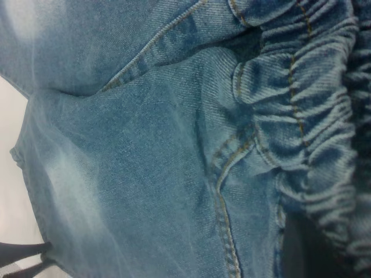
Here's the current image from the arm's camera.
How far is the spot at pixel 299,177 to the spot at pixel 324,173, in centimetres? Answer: approx 1.3 centimetres
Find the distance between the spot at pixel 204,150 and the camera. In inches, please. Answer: The depth is 7.3 inches.
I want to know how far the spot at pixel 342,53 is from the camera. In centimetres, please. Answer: The spot at pixel 342,53 sits about 12.1 centimetres away.
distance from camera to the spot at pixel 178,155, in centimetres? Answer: Close to 20.7 centimetres.
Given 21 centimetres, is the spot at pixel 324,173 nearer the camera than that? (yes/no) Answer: Yes
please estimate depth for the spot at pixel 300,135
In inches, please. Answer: It's about 5.4 inches away.
